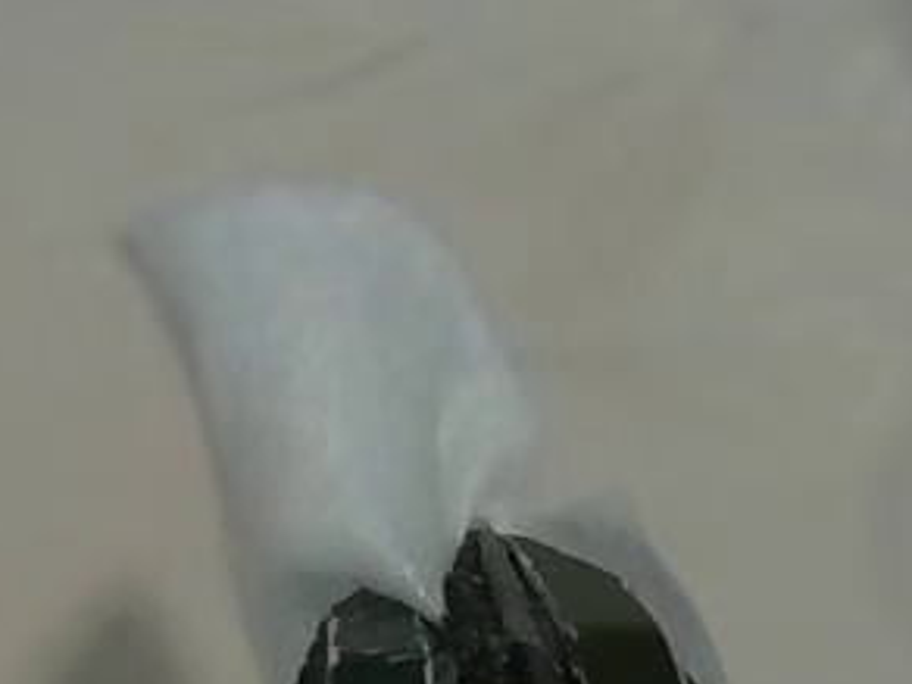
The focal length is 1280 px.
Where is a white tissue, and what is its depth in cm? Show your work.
Pixel: (360, 395)
Endpoints: (215, 455), (507, 365)
Size in pixels = sqrt((507 - 215)^2 + (455 - 365)^2) = 306 px
Actual size ≈ 2.7 cm
Depth = focal length * actual size / size in pixels = 1280 * 2.7 / 306 = 11.3 cm
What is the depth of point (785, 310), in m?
0.33
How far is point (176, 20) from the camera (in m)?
0.39
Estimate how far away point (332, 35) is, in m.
0.38
